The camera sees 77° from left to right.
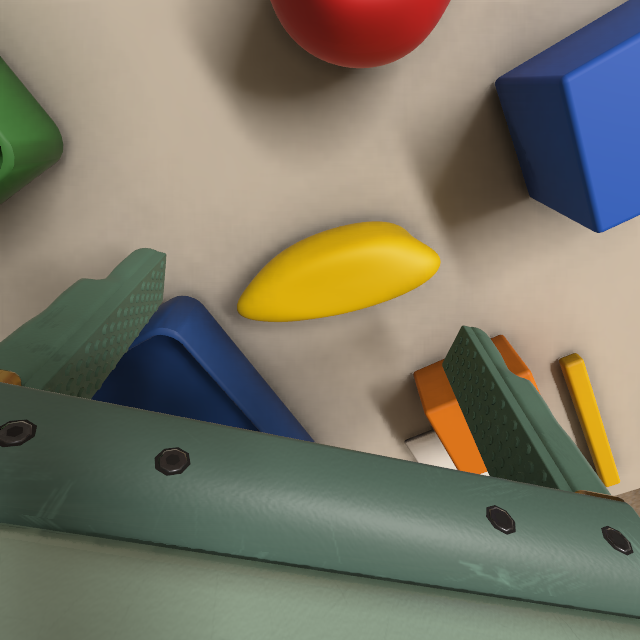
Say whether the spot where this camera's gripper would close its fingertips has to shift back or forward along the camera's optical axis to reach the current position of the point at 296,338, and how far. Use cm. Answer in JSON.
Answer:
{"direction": "forward", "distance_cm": 5.6}

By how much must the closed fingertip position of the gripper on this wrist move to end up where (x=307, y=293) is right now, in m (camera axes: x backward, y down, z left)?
(-0.015, -0.008, 0.003)

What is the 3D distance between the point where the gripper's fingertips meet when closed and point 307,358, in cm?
6.6

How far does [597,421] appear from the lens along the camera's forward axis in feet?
0.741

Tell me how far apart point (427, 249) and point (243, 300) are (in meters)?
0.079

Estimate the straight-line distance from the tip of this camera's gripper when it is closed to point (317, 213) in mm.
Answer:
49

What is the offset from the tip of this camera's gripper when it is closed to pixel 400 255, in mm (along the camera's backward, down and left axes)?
(-5, -23, -33)

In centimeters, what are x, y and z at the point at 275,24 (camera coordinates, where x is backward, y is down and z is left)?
(-14.2, -10.4, 1.6)

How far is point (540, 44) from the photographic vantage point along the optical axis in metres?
0.145

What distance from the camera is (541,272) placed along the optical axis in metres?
0.189

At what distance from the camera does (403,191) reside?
6.72 inches

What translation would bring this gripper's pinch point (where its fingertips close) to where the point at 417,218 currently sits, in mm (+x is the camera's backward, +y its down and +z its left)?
(-24, -42, -45)

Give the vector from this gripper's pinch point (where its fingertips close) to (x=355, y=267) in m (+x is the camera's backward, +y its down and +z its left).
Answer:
(-0.007, -0.018, -0.016)

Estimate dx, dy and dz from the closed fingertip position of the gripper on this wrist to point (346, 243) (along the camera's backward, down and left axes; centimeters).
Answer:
(-0.7, -2.8, -1.2)

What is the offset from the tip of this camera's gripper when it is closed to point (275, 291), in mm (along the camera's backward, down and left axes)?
(-15, -9, 17)

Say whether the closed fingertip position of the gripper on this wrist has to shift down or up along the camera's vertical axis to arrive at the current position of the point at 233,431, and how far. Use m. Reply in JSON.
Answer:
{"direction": "down", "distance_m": 0.020}

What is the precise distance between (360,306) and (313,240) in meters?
0.034

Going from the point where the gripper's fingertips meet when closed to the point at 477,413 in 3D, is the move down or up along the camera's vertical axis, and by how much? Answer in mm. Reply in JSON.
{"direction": "down", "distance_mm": 33}

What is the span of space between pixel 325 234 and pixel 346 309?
1.27 inches

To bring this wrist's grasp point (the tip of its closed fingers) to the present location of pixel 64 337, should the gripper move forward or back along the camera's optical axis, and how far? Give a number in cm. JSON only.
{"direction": "back", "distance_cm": 6.3}
